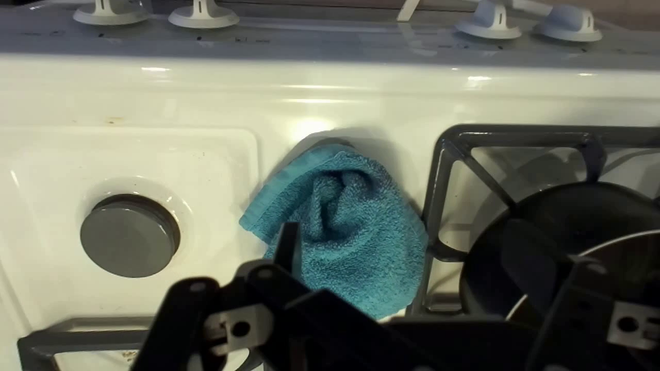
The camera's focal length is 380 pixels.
> I want to know how far the towel is from the camera. Use centimetres. Format: JSON
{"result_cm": 28.8}
